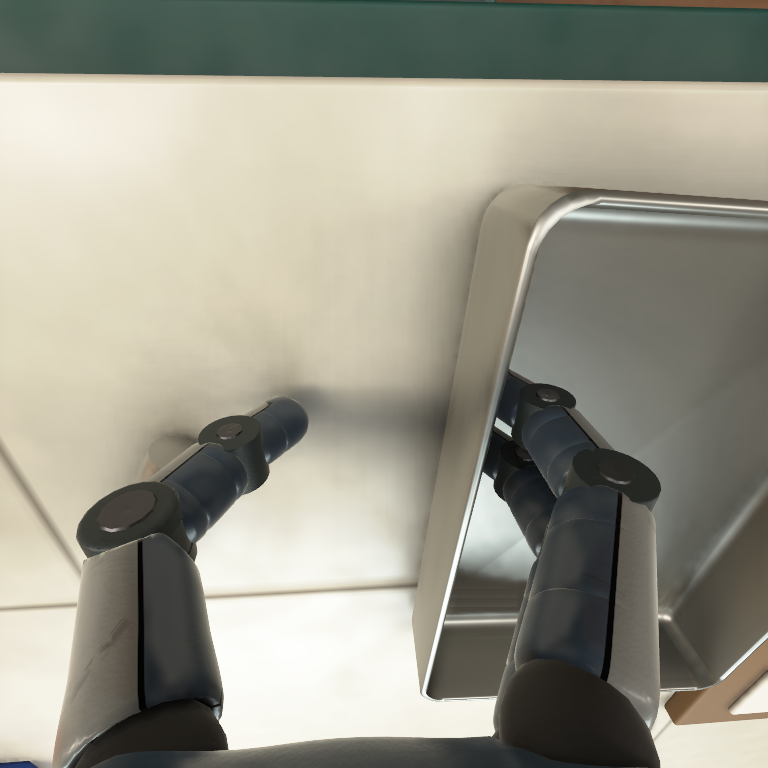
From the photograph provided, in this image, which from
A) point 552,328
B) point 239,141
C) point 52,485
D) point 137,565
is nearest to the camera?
point 137,565

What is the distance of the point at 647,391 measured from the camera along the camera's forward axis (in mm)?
127

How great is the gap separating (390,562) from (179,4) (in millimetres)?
218

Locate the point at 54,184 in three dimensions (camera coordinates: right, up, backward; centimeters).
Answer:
(-7.9, 4.8, -9.0)

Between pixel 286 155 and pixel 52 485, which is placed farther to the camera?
pixel 52 485

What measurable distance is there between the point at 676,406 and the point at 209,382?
15.8cm

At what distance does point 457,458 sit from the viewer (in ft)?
0.366

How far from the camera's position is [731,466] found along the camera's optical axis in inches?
5.80

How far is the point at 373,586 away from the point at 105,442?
0.128 meters

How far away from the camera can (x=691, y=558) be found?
0.176 metres

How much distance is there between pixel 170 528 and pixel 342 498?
0.081 m

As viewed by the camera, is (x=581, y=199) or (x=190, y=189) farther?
(x=190, y=189)

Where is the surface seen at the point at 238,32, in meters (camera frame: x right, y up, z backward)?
(-0.048, 0.115, -0.123)

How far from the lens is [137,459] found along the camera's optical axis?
0.434ft

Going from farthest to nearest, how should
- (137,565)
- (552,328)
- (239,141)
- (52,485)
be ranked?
(52,485), (552,328), (239,141), (137,565)

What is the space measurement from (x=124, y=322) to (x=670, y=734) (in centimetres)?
46.3

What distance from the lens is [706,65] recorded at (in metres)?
0.135

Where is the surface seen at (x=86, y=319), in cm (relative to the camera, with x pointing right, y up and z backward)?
(-8.5, 1.8, -10.7)

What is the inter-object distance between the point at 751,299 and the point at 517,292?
9.2cm

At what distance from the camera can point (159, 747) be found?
43 millimetres

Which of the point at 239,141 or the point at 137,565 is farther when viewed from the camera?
the point at 239,141

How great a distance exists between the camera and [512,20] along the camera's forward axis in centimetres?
12.5

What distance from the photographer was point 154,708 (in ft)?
0.156
